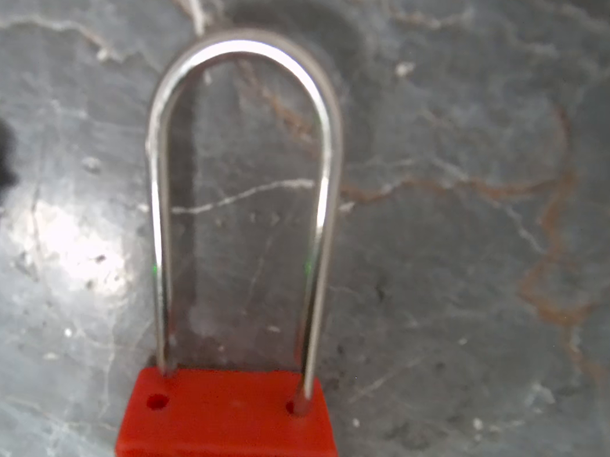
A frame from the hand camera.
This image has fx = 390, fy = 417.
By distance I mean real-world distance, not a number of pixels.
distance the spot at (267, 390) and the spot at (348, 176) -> approx. 1.6 inches
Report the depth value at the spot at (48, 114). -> approx. 2.4 inches
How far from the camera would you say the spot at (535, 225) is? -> approx. 3.2 inches
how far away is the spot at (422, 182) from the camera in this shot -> approx. 2.9 inches
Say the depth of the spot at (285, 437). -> approx. 2.7 inches
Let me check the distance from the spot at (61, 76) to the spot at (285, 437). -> approx. 2.7 inches
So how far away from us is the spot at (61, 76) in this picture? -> approx. 2.3 inches
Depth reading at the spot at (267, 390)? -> approx. 3.0 inches
